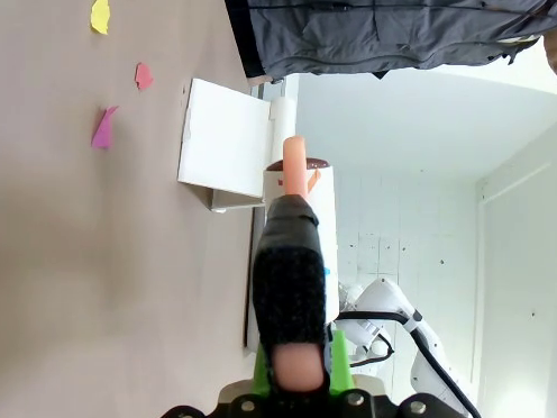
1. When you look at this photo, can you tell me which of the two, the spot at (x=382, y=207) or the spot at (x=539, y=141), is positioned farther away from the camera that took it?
The spot at (x=382, y=207).
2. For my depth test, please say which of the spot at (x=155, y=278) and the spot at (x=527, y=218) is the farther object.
The spot at (x=527, y=218).
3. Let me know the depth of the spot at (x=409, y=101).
3.07 m.
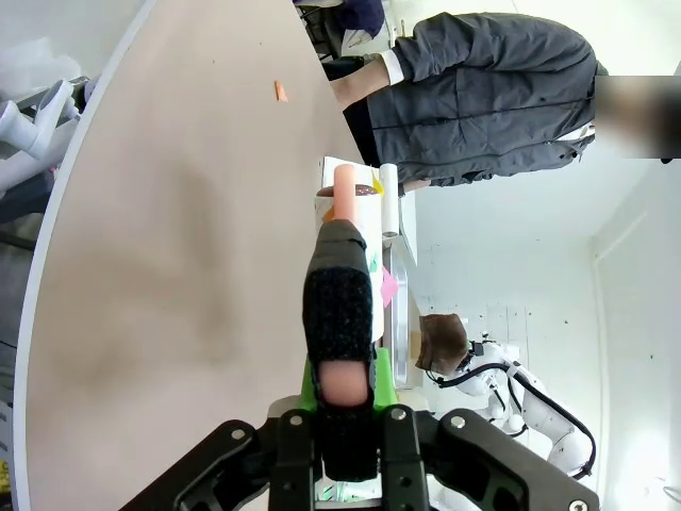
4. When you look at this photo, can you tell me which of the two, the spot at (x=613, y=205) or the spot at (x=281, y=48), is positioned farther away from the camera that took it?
The spot at (x=613, y=205).
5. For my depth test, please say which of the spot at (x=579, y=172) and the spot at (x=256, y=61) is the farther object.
The spot at (x=579, y=172).
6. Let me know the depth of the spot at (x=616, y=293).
3.16 m.
